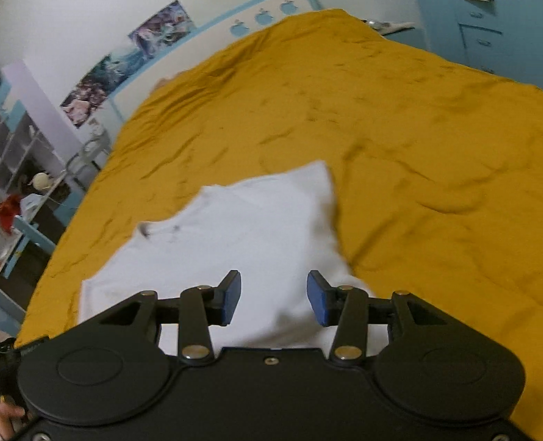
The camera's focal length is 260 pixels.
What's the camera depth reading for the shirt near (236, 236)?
The shirt near (236, 236) appears at a camera distance of 33.9 centimeters.

